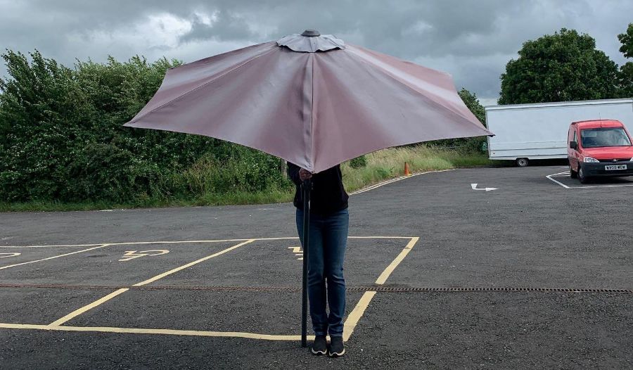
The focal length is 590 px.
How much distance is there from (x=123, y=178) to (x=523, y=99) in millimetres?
36088

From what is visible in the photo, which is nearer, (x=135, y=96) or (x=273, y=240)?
(x=273, y=240)

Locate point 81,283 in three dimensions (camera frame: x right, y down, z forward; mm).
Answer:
(-2894, 1211, 7332)

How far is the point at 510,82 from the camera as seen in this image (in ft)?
159

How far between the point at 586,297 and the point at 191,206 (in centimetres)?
1431

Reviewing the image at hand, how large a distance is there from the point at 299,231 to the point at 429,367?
137 centimetres

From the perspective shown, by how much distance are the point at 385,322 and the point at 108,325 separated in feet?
8.22

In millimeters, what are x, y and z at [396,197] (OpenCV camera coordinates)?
(2315, 357, 17234)

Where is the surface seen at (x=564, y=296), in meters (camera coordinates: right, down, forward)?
(2.44, 1.10, 5.85)

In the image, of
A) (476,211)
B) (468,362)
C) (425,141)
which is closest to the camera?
(425,141)

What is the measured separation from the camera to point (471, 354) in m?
4.39

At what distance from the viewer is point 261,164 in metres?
19.7

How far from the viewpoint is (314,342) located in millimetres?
4480

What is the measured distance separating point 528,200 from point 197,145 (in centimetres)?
1075

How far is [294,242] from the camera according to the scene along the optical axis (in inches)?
388

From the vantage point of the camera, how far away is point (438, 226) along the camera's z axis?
36.6 feet

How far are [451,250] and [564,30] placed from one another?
145 feet

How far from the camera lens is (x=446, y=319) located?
5.26 metres

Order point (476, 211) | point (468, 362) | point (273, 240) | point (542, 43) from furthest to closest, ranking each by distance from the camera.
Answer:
1. point (542, 43)
2. point (476, 211)
3. point (273, 240)
4. point (468, 362)

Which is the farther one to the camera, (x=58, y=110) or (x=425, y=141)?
(x=58, y=110)

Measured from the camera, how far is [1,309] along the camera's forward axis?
6.12 m

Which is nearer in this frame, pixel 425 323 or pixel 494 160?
pixel 425 323

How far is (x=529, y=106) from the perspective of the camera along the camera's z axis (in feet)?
99.7
